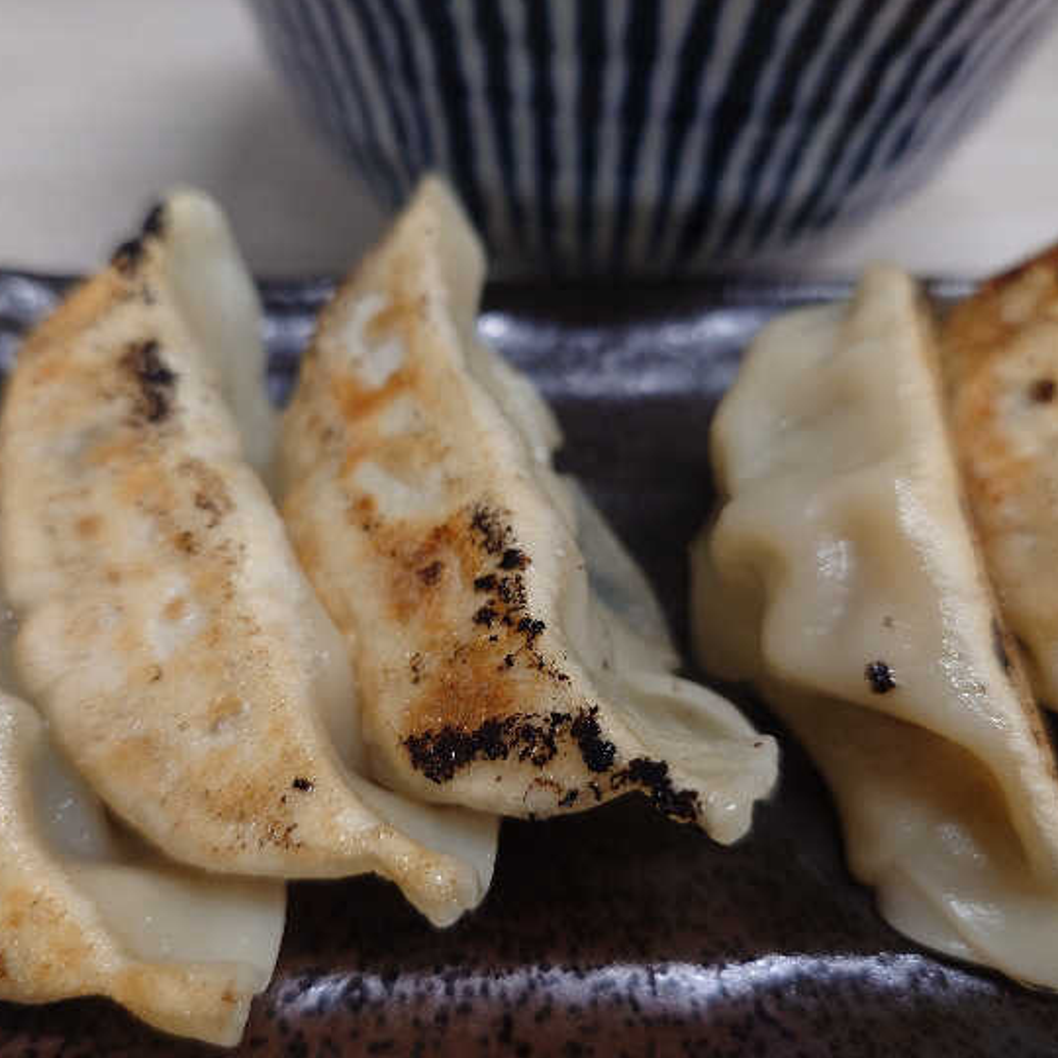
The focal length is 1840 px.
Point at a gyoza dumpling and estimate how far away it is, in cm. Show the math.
Location: (191, 586)
Endpoints: (79, 292), (302, 874)
Apparent size = √((302 - 79)² + (874 - 292)²) = 623 px
Physical size ≈ 6.3 cm
Depth = focal length · physical size / apparent size = 1840 · 6.3 / 623 = 18.6 cm
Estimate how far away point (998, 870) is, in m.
0.197
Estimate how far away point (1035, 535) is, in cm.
20.4
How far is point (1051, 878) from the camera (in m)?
0.191
